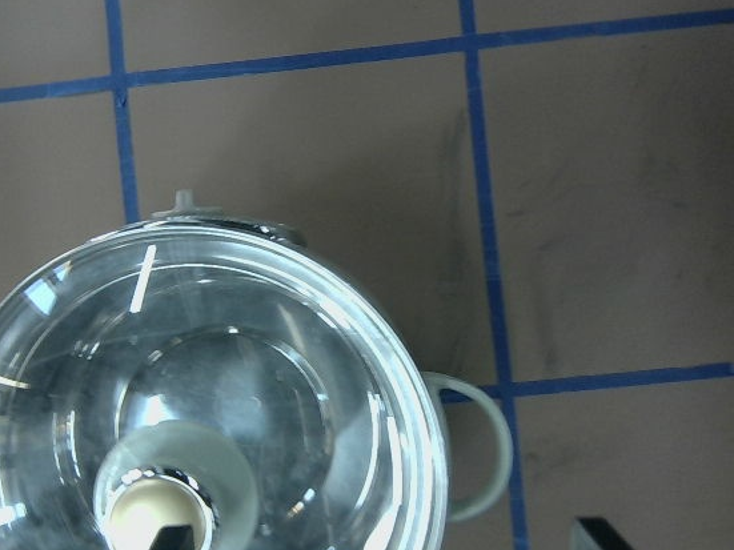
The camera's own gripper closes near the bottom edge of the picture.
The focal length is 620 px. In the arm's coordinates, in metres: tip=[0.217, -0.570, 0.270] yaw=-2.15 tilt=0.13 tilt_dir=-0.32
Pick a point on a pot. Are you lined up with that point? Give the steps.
Pot: at (185, 372)
Where the gripper would land: (367, 427)
Error right in the picture ≈ -0.105 m
Error up in the picture ≈ 0.028 m
Picture right, in the arm's axes = (cos(yaw), sin(yaw)) = (cos(-2.15), sin(-2.15)) = (-0.547, -0.837)
Picture up, in the arm's axes = (-sin(yaw), cos(yaw)) = (0.837, -0.547)
Move = error right * picture right + error up * picture up = -0.105 * (-0.547, -0.837) + 0.028 * (0.837, -0.547) = (0.081, 0.073) m
Goal = tip + move = (0.217, -0.570) + (0.081, 0.073) = (0.298, -0.497) m
Length of the move = sqrt(0.081^2 + 0.073^2) = 0.109 m
Lined up (within 0.02 m)? 0.109 >= 0.02, so no
